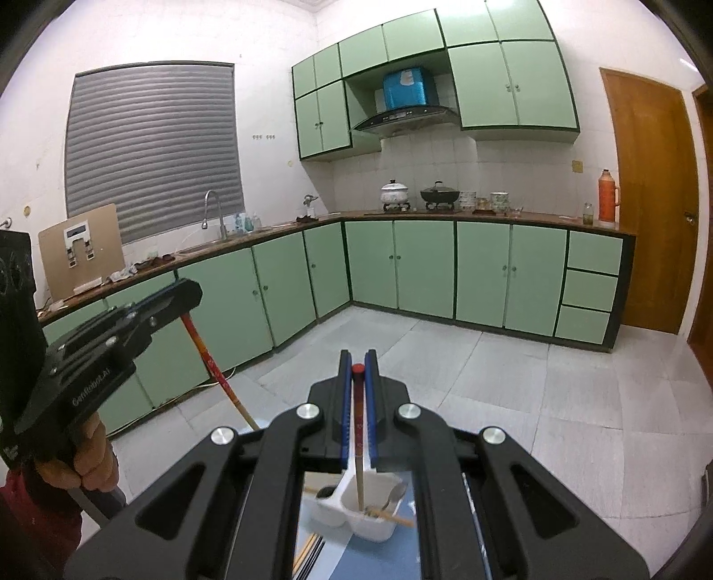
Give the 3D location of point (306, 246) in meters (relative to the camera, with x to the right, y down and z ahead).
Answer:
(-0.363, -0.327, 1.916)

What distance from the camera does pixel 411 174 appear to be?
2.21m

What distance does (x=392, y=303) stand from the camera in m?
2.16

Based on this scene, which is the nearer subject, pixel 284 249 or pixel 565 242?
pixel 565 242

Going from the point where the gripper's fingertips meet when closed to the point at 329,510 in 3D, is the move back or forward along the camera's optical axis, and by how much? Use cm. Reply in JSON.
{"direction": "forward", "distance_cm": 14.9}

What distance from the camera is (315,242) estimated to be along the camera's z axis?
198.5 cm

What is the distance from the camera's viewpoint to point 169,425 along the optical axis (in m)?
1.10

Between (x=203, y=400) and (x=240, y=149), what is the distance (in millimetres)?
1885

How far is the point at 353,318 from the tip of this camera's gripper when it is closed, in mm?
2057

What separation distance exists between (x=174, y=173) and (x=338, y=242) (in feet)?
4.64

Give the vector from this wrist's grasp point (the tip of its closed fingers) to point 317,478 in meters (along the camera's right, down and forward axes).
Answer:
(-0.058, 0.228, 0.190)

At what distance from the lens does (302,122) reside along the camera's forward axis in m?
2.18

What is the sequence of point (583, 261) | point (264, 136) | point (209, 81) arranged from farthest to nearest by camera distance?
point (264, 136)
point (209, 81)
point (583, 261)

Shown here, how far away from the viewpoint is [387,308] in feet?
7.23

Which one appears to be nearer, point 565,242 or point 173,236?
point 565,242

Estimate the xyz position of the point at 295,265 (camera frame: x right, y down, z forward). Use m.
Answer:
(-0.426, -0.179, 1.845)

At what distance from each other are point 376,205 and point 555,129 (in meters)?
1.76

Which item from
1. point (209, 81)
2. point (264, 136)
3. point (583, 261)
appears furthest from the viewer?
point (264, 136)

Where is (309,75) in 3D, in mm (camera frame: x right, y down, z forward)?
(-446, -2008, 1921)

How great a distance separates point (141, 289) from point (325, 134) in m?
1.88

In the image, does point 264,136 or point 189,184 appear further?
point 264,136

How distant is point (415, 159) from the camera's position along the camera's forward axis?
6.996 feet

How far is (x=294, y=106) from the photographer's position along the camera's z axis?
7.128ft

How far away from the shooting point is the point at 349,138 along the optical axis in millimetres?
1967

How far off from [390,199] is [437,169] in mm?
499

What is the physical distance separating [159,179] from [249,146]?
826 millimetres

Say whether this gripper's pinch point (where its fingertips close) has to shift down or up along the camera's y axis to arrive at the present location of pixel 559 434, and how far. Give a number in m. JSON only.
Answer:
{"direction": "down", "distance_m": 0.589}
